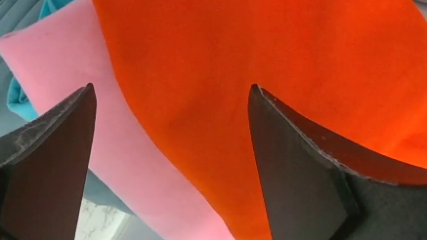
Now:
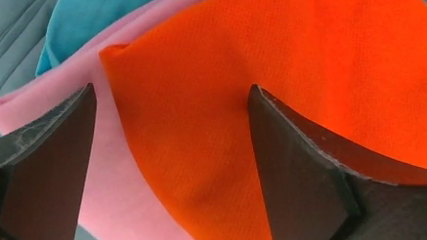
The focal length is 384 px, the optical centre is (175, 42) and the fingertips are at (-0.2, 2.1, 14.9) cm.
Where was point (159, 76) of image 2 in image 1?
[141, 18]
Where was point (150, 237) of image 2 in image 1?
[137, 167]
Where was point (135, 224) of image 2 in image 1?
[124, 155]
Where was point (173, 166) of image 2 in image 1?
[153, 95]
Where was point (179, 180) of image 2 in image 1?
[158, 107]
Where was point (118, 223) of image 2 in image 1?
[109, 153]
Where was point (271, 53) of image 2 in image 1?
[241, 2]
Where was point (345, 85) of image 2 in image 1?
[307, 33]
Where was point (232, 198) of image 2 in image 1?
[204, 122]
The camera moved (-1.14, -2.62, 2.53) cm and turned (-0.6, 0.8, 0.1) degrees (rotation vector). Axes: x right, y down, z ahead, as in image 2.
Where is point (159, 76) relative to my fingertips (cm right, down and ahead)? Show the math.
Match in image 1: (141, 18)
Lens distortion: small
Corrected for the turn = (141, 18) rotated by (0.6, -0.8, -0.1) degrees = (136, 14)
Parallax in y = 14 − 76 = -62 px
Pixels from centre = 14 − 42 = -28 px
Depth = (focal length × move down − pixels from centre × move ahead) ÷ parallax = (384 × (-2.62) − (-28) × 2.53) ÷ (-62) = (-1006.08 − (-70.84)) ÷ (-62) = -935.24 ÷ (-62) = 15.1 cm
Right of the camera = (x − centre x) × depth ÷ focal length = (159 − 175) × 15.1 ÷ 384 = -0.6 cm
Down from the camera = (y − centre y) × depth ÷ focal length = (76 − 42) × 15.1 ÷ 384 = 1.3 cm
Offset = (right, down, depth) − fingertips = (-0.6, 1.3, 15.1) − (-0.2, 2.1, 14.9) = (-0.4, -0.8, 0.2) cm
Between the fingers? maybe
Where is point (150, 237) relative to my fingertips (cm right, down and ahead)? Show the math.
Match in image 1: (137, 167)
Lens distortion: small
Corrected for the turn = (137, 167) rotated by (0.6, -0.8, -0.1) degrees = (132, 163)
Parallax in y = 163 − 237 = -74 px
Pixels from centre = 163 − 42 = 121 px
Depth = (focal length × move down − pixels from centre × move ahead) ÷ parallax = (384 × (-2.62) − 121 × 2.53) ÷ (-74) = (-1006.08 − 306.13) ÷ (-74) = -1312.21 ÷ (-74) = 17.7 cm
Right of the camera = (x − centre x) × depth ÷ focal length = (150 − 175) × 17.7 ÷ 384 = -1.2 cm
Down from the camera = (y − centre y) × depth ÷ focal length = (237 − 42) × 17.7 ÷ 384 = 9.0 cm
Offset = (right, down, depth) − fingertips = (-1.2, 9.0, 17.7) − (-0.2, 2.1, 14.9) = (-1.0, 6.9, 2.8) cm
Between the fingers? no
